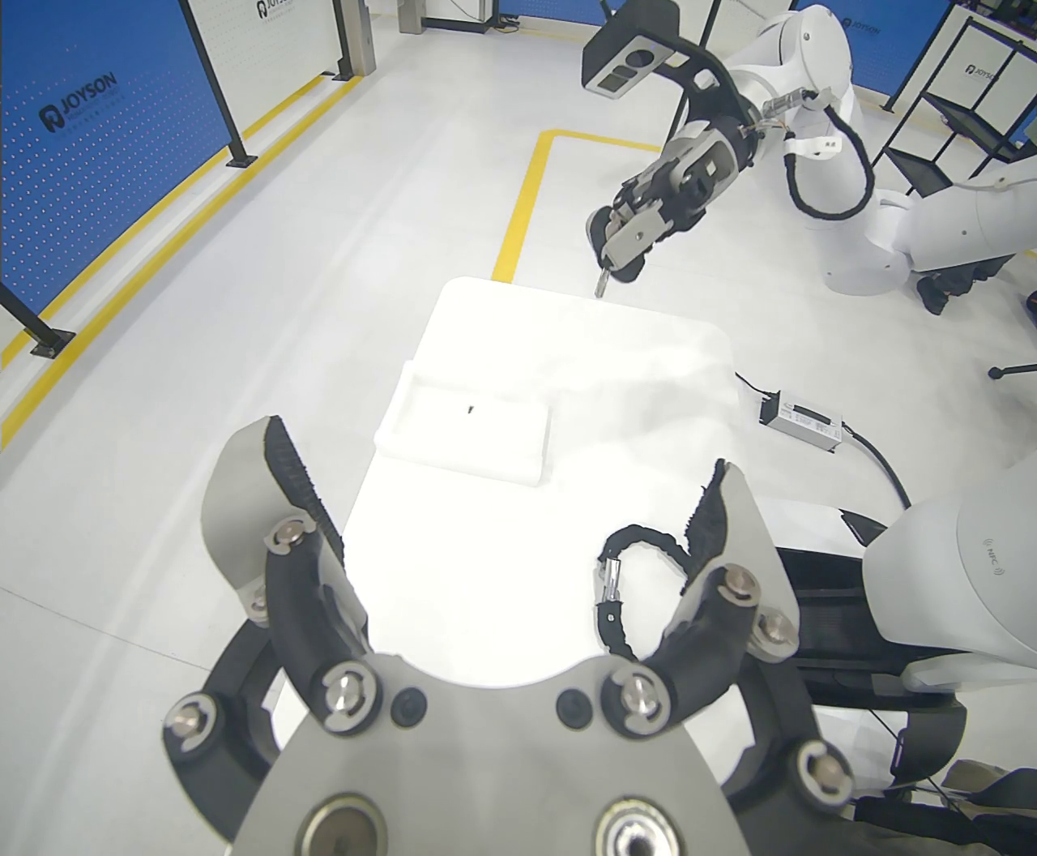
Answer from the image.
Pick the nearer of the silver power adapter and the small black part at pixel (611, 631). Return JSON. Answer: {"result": "small black part"}
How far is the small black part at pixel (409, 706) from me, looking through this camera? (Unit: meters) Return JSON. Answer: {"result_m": 0.059}
